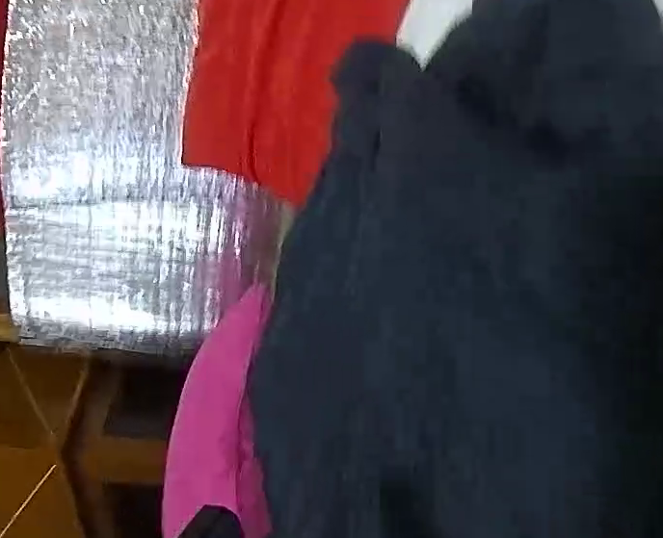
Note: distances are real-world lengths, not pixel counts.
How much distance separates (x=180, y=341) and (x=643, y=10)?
1054mm

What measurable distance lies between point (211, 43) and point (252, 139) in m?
0.15

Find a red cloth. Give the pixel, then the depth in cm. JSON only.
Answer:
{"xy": [294, 40], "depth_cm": 70.0}

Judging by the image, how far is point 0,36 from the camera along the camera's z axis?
794mm

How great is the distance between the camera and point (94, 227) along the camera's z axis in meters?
0.98

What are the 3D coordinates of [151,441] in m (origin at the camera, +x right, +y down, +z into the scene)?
(-0.334, 0.296, 1.008)

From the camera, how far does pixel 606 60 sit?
16.0 centimetres

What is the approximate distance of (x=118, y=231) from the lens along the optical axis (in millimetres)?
990

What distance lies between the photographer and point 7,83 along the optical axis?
2.721 ft

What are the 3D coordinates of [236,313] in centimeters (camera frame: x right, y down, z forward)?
(-9.8, 4.4, 60.6)

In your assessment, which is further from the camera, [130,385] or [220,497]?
[130,385]

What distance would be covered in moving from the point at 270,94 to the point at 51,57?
1.288 ft

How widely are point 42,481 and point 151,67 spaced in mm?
746

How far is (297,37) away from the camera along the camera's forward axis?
0.70 m

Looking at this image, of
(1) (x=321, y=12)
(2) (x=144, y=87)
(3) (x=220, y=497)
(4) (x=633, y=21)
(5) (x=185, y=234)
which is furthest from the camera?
(5) (x=185, y=234)

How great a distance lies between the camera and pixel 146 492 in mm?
1003

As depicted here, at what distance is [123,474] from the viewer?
98.1 centimetres

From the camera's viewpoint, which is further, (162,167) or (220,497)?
(162,167)
